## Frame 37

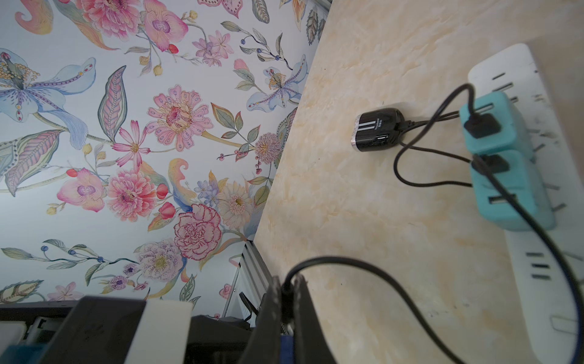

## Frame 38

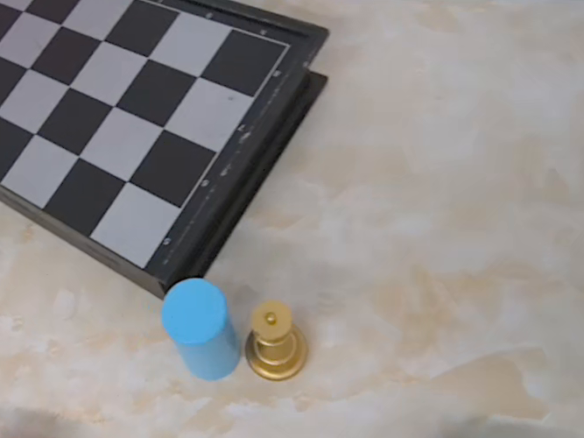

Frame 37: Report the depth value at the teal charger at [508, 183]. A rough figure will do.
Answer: 12 centimeters
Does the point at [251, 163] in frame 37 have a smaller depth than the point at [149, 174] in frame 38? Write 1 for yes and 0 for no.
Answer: 0
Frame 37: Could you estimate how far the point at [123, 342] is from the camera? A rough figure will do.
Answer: 7 centimeters
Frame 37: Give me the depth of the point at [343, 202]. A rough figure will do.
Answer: 34 centimeters
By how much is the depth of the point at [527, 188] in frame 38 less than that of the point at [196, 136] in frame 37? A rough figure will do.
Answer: 21 centimeters
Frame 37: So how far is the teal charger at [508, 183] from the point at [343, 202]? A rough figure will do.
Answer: 22 centimeters
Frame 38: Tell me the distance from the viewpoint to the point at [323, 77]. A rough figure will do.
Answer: 38 centimeters
